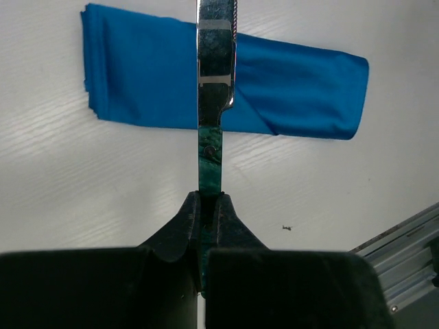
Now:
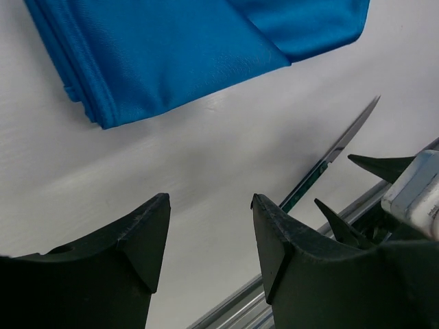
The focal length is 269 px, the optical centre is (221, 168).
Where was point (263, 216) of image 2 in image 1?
on the gripper
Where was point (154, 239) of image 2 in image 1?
on the gripper
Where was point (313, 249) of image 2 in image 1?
on the gripper
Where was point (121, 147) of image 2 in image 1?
[118, 146]
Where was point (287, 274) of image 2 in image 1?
on the gripper
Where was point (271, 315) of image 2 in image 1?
on the gripper
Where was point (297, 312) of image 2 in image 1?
on the gripper
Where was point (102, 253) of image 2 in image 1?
on the gripper
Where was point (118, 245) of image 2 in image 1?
on the gripper
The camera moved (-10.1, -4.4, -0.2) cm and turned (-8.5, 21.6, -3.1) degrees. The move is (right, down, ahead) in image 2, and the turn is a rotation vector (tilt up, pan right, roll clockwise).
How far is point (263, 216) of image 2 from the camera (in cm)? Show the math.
In image 1: it moves with the camera, so can't triangulate
Estimated depth ≈ 10.6 cm
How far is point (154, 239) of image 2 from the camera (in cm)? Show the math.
In image 1: it moves with the camera, so can't triangulate
Estimated depth ≈ 11.0 cm
